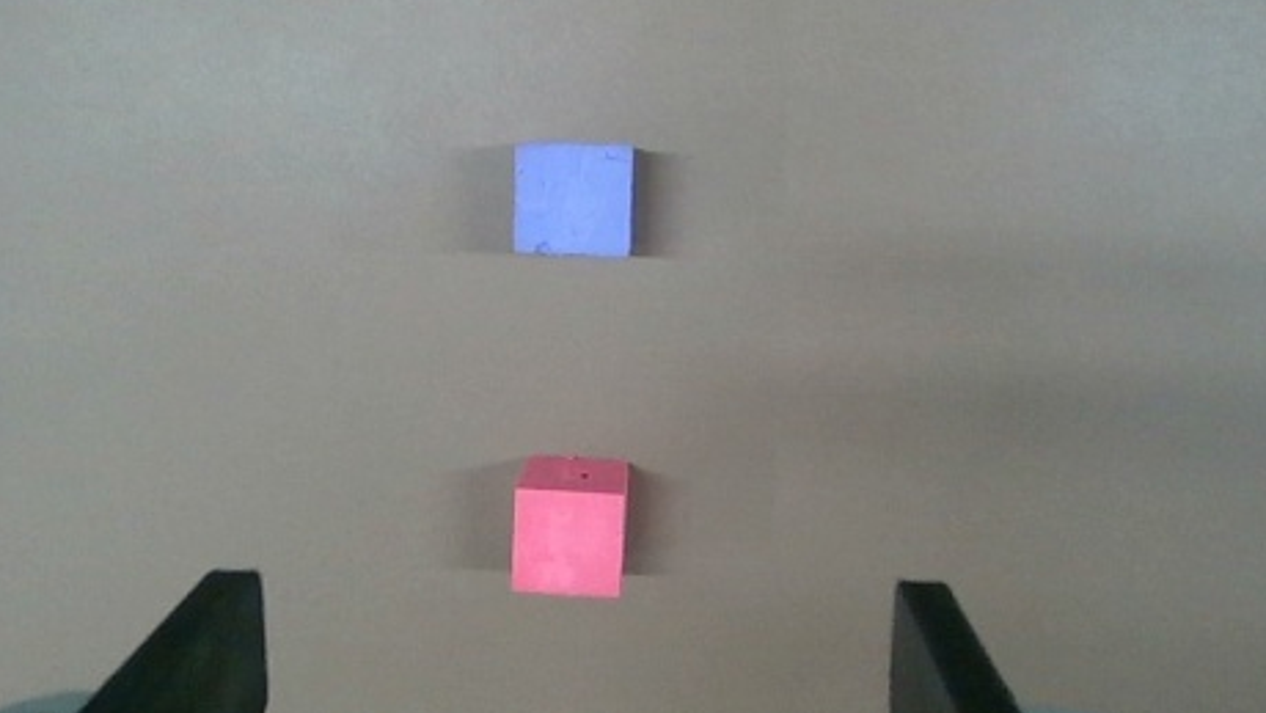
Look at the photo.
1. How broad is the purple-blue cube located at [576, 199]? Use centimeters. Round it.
Approx. 6 cm.
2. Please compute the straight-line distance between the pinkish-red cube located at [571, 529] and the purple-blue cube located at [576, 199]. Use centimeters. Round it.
Approx. 18 cm.
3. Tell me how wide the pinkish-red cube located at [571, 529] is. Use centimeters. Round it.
Approx. 6 cm.
